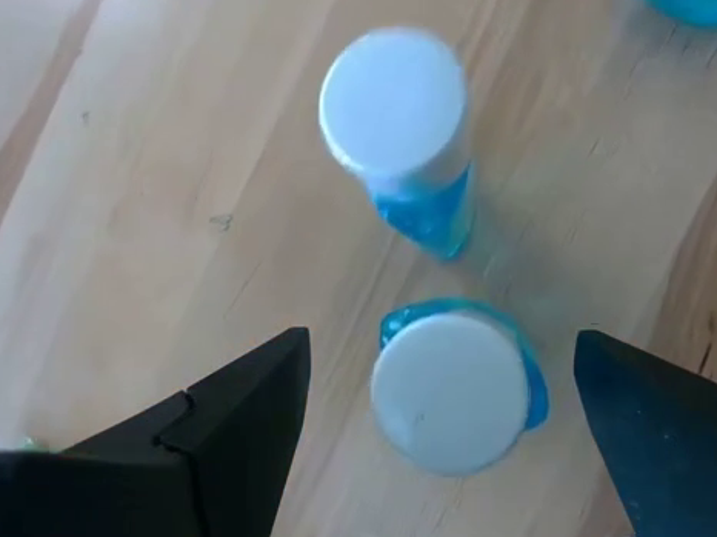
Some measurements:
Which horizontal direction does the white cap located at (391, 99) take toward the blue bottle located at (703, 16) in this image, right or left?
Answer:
Right.
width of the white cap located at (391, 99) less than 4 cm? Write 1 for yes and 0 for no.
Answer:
1
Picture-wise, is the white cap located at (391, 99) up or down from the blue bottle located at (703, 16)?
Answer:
Down.
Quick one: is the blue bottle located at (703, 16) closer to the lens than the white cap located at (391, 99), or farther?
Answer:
Farther.
